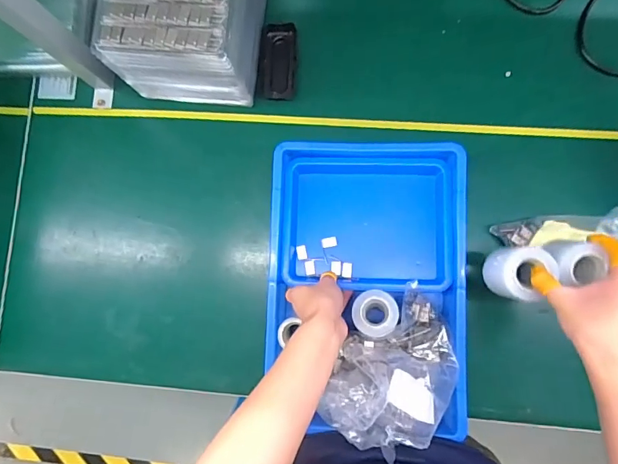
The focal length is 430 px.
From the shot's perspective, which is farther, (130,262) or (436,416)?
(130,262)

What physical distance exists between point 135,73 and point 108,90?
124 millimetres

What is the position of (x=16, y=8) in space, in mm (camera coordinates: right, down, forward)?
(-315, -241, 460)

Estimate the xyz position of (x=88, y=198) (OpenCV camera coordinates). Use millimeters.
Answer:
(-332, -50, 644)

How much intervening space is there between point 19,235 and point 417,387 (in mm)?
612

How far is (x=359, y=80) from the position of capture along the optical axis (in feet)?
2.114

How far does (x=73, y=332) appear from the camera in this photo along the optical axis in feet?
2.028

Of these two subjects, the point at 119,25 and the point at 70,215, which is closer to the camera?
the point at 119,25

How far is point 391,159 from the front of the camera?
0.578 metres

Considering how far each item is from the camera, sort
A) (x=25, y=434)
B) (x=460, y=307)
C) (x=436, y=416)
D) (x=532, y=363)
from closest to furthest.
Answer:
(x=436, y=416)
(x=460, y=307)
(x=532, y=363)
(x=25, y=434)

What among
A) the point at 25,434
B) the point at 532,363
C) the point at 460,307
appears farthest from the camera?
the point at 25,434

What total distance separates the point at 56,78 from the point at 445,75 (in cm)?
59.7

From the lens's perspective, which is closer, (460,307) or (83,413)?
(460,307)

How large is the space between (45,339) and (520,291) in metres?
0.641

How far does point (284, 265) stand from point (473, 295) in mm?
316

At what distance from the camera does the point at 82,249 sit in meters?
0.633

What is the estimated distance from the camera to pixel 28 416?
1.407m

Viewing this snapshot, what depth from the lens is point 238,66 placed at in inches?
20.83

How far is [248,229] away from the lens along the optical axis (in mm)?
628

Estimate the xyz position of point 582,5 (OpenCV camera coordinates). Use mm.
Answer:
(389, -322, 608)

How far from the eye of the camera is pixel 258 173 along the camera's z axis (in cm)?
64.8

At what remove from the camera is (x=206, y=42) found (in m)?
0.487

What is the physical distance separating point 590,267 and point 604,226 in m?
0.070
